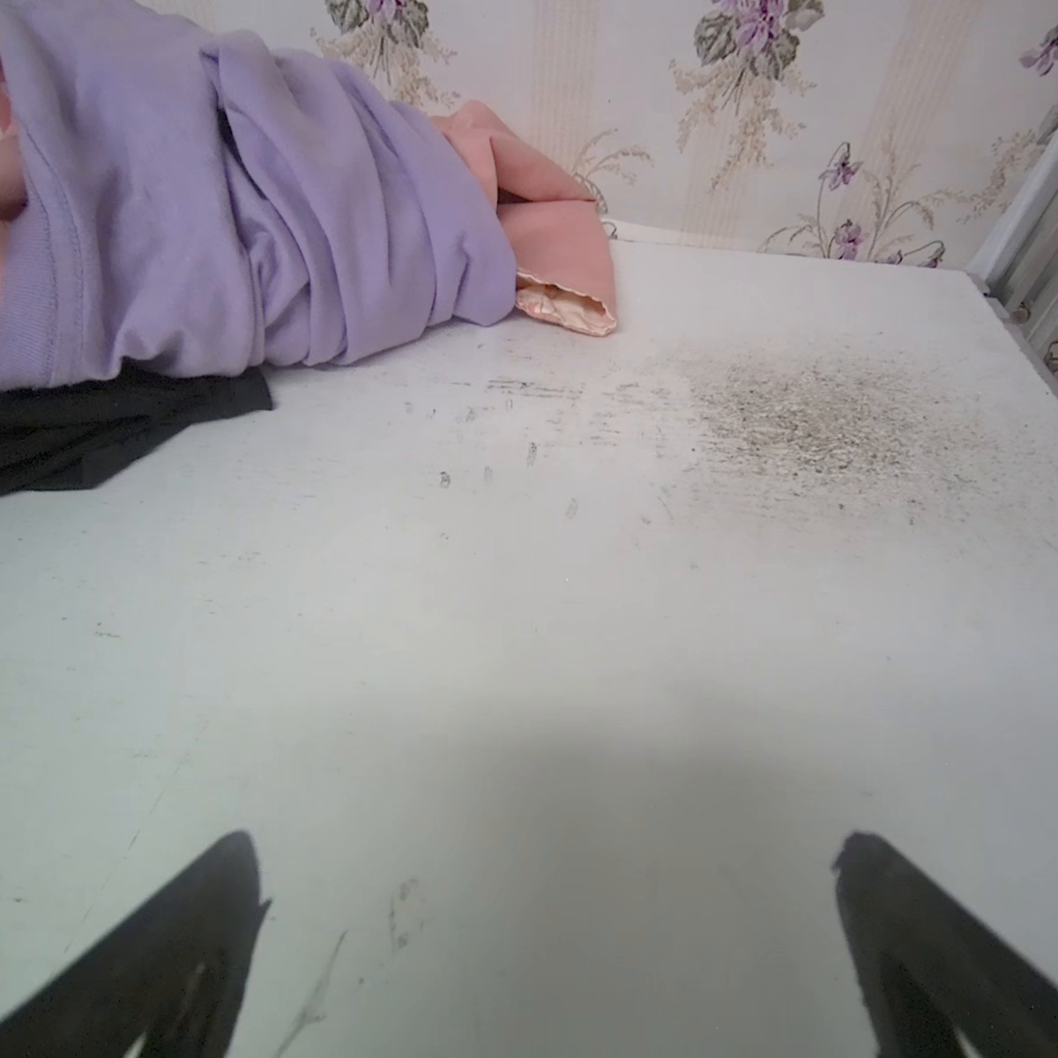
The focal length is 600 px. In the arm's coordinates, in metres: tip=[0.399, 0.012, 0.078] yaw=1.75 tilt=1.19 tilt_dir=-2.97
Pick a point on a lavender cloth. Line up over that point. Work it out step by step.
Lavender cloth: pixel (200, 251)
Where the gripper would land: (525, 942)
Offset right in the picture ≈ -0.125 m
Offset up in the picture ≈ 0.191 m
Picture right, in the arm's axes = (cos(yaw), sin(yaw)) = (cos(1.75), sin(1.75)) = (-0.178, 0.984)
Picture up, in the arm's axes = (-sin(yaw), cos(yaw)) = (-0.984, -0.178)
Move = offset right × picture right + offset up × picture up = -0.125 × (-0.178, 0.984) + 0.191 × (-0.984, -0.178) = (-0.166, -0.157) m
New position = tip + move = (0.399, 0.012) + (-0.166, -0.157) = (0.233, -0.145) m
Length of the move = √((-0.166)² + (-0.157)²) = 0.228 m
Lined up before the move (within 0.02 m)? 0.228 ≥ 0.02, so no
